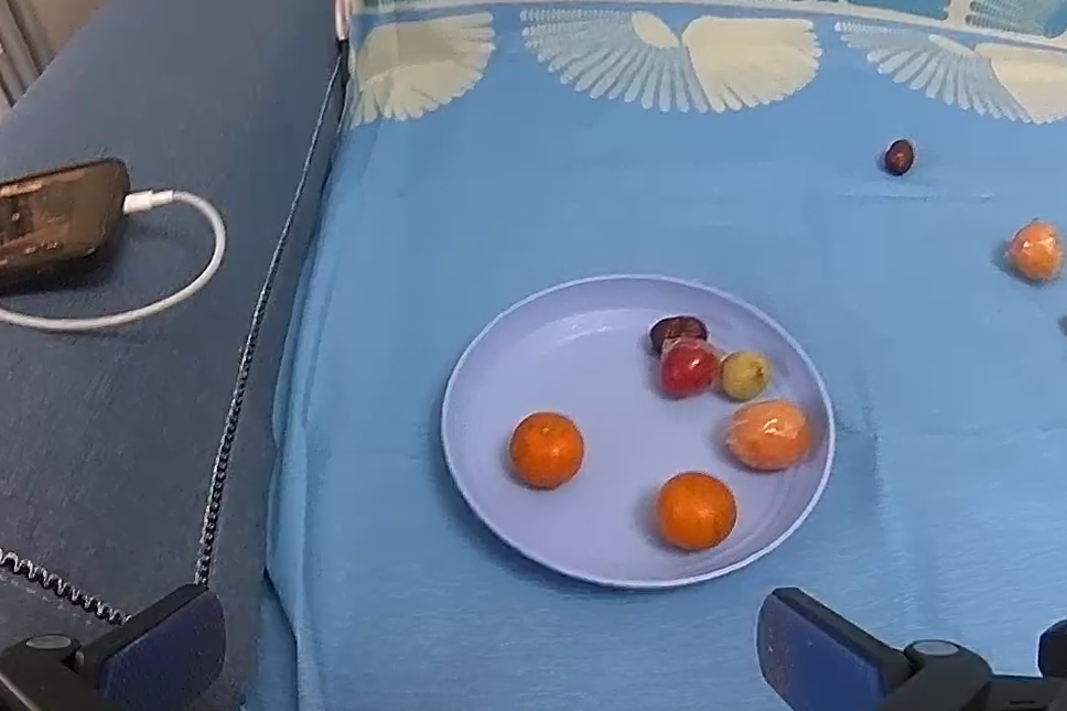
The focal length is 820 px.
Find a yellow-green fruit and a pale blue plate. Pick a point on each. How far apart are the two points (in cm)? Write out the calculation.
Yellow-green fruit: at (743, 368), depth: about 41.7 cm
Pale blue plate: at (572, 348), depth: about 45.5 cm
Offset across the image: about 8.8 cm
Depth offset = 45.5 - 41.7 = 3.8 cm
Distance = sqrt(offset across the image^2 + depth offset^2) = sqrt(8.8^2 + 3.8^2) = 9.6 cm
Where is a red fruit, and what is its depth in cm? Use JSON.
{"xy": [688, 368], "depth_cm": 42.1}
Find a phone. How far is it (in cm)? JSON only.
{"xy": [14, 234], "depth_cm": 31.2}
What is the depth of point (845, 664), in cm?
10.3
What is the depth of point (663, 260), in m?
0.510
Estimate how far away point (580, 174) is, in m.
0.574
